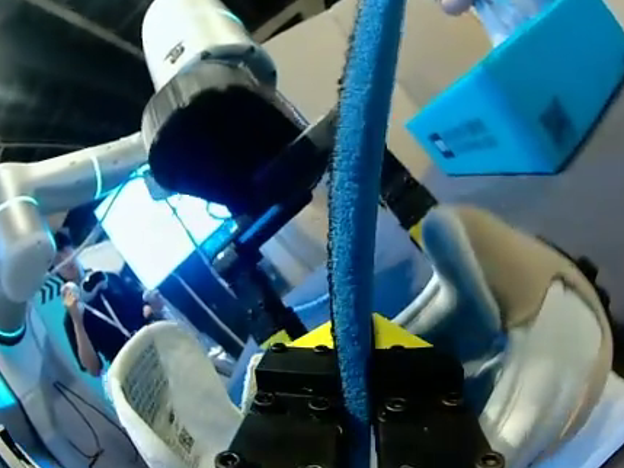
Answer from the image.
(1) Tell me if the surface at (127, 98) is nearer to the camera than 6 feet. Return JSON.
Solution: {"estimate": false}
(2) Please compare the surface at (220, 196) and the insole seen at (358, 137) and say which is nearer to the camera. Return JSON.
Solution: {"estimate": "insole seen at (358, 137)"}
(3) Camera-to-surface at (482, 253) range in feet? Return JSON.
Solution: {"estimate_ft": 0.3}
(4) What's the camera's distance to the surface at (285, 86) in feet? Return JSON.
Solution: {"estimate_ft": 5.6}
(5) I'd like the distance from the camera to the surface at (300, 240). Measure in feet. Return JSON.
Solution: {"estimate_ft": 6.6}
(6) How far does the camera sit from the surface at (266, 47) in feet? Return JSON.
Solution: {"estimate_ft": 5.6}
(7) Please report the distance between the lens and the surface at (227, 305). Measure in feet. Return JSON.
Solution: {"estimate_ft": 7.0}
